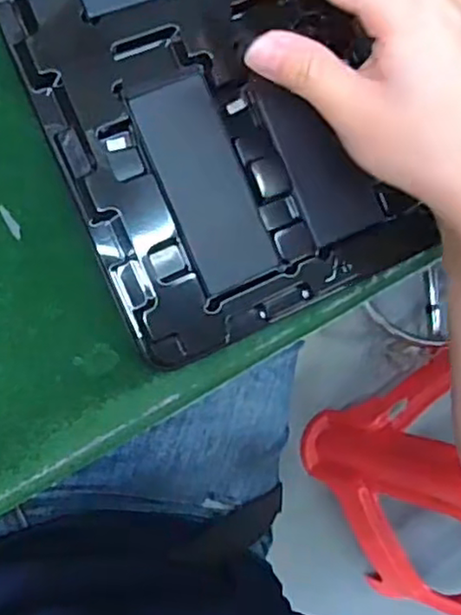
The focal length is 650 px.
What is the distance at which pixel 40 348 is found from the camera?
26.7 centimetres

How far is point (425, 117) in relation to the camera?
254 mm

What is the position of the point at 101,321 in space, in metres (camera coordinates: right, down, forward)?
(-0.058, 0.007, 0.278)

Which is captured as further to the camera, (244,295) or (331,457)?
(331,457)

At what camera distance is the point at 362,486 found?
1045 millimetres

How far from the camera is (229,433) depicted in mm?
531

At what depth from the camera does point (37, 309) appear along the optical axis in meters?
0.268

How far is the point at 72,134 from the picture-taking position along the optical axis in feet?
0.869

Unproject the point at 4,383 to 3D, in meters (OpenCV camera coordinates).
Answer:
(-0.096, 0.033, 0.259)

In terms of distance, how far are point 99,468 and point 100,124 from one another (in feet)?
1.017

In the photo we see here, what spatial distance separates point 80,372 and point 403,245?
0.167 meters

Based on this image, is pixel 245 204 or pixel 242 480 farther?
pixel 242 480

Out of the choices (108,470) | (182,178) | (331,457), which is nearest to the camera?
(182,178)

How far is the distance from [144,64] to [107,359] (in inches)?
5.06

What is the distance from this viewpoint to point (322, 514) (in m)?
1.147

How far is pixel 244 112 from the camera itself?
302 mm

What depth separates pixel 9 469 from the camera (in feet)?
0.850

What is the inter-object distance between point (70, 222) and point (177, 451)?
0.285 m

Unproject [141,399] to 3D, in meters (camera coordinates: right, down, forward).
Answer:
(-0.041, 0.042, 0.283)

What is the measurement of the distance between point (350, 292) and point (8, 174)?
0.172 m

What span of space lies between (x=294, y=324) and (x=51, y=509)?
256mm

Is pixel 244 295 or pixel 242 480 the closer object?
pixel 244 295

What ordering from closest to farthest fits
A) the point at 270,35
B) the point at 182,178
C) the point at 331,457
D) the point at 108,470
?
the point at 270,35, the point at 182,178, the point at 108,470, the point at 331,457
